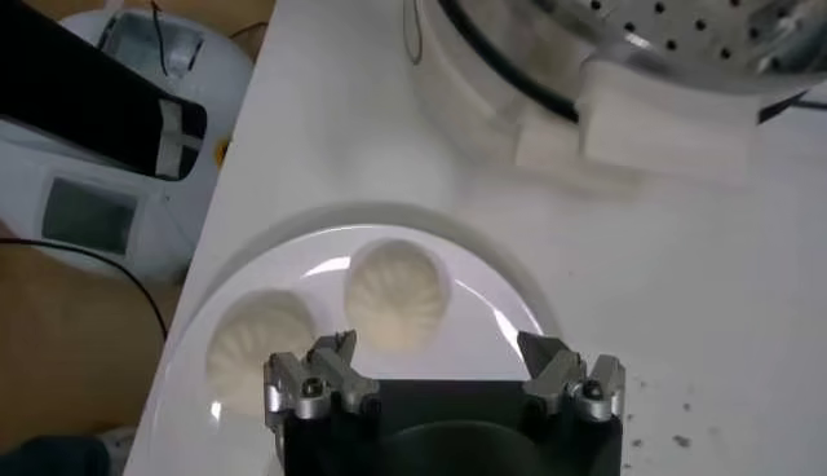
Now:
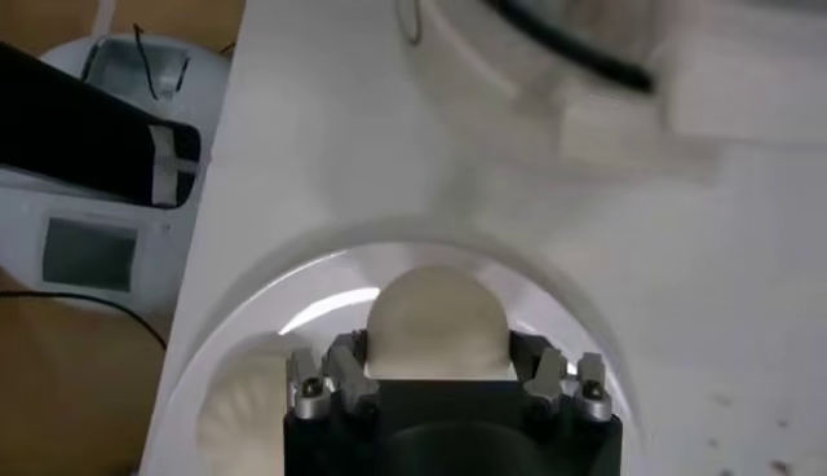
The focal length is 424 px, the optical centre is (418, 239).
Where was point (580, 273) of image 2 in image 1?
[536, 268]
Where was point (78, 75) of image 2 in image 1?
[95, 44]
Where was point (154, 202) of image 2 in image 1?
[157, 173]
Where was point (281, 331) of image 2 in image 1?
[277, 288]
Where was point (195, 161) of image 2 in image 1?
[200, 138]
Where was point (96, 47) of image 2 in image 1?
[114, 19]
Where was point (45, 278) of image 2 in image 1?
[44, 234]
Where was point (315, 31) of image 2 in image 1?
[332, 39]
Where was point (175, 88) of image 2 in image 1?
[186, 67]
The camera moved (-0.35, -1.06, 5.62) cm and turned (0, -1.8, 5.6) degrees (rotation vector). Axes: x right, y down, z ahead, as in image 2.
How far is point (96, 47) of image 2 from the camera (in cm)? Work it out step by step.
Same point in image 1: (114, 19)
Lens distortion: small
With the camera's turn undone = (114, 19) rotated by (0, 1.8, -5.6) degrees = (114, 53)
Disparity in x = 114 - 96 = 18 px
Pixels from centre = 114 - 418 = -304 px
Depth = (focal length · move right - pixels from centre · move ahead) / disparity = (424 · (-0.35) - (-304) · 5.62) / 18 = (-148.4 - (-1708.48)) / 18 = 1560.08 / 18 = 86.7 cm
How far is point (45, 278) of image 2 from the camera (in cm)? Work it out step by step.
Same point in image 1: (44, 234)
Lens distortion: small
With the camera's turn undone = (44, 234) rotated by (0, 1.8, -5.6) degrees = (68, 269)
Disparity in x = 68 - 45 = 23 px
Pixels from centre = 68 - 418 = -350 px
Depth = (focal length · move right - pixels from centre · move ahead) / disparity = (424 · (-0.35) - (-350) · 5.62) / 23 = (-148.4 - (-1967)) / 23 = 1818.6 / 23 = 79.1 cm
